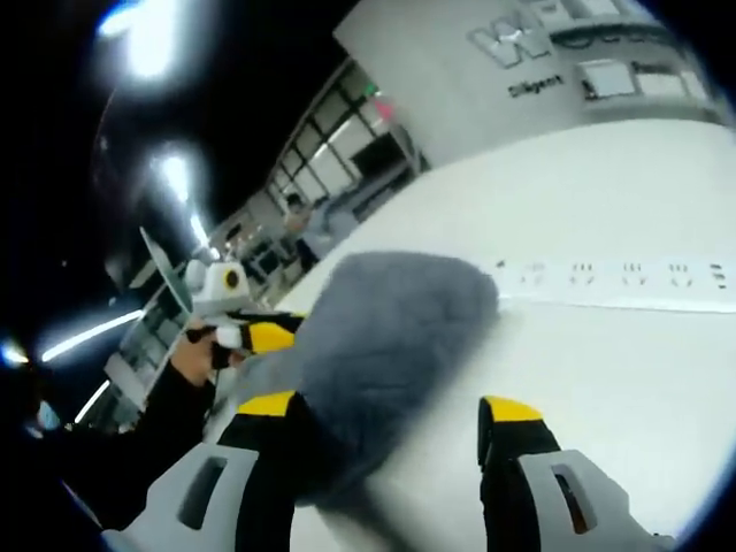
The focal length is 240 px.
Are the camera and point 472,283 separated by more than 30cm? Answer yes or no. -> no
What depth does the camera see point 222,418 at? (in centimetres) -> 31.1cm
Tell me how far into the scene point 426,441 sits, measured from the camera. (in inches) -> 5.2in
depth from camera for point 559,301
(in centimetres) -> 14.8cm
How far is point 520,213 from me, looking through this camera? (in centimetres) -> 28.1cm
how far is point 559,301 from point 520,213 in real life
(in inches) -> 7.2in
